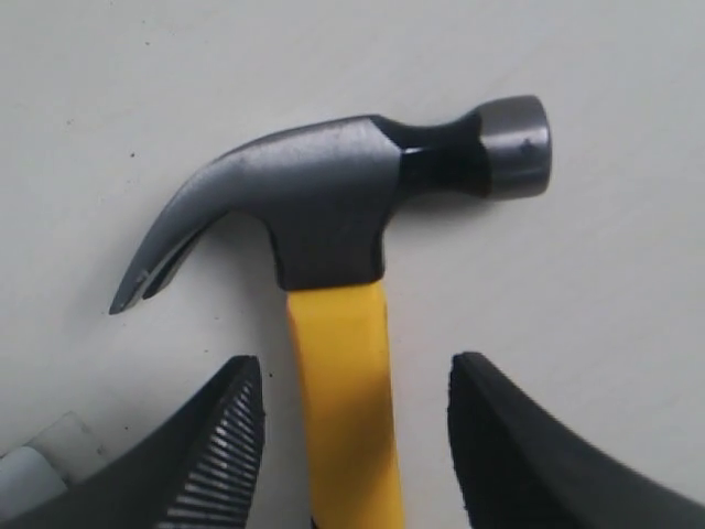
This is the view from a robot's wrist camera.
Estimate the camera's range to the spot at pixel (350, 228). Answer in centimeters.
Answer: 12.4 centimeters
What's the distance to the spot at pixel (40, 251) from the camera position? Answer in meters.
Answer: 0.162 meters
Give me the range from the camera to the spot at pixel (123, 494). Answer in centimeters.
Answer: 6.8 centimeters
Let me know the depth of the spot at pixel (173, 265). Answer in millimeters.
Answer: 146 millimeters
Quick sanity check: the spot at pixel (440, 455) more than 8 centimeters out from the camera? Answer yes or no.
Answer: yes
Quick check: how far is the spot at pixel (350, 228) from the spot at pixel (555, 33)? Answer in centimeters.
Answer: 6.9 centimeters
